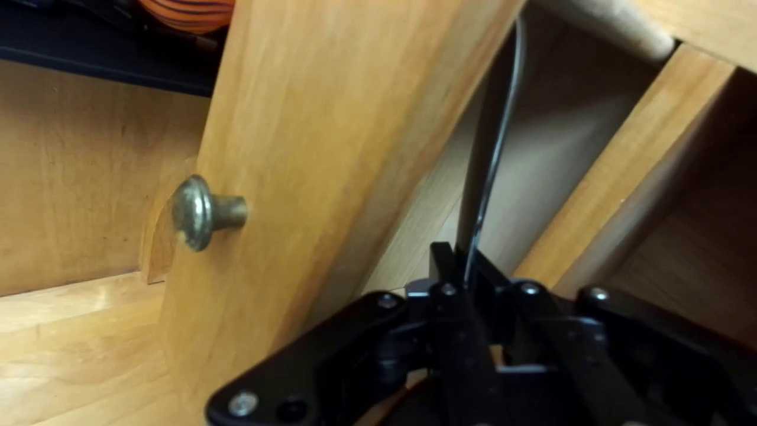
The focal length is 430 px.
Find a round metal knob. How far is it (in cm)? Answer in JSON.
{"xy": [206, 212], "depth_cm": 11.7}
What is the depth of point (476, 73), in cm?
8.4
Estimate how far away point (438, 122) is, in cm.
8.8
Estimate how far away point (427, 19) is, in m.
0.079
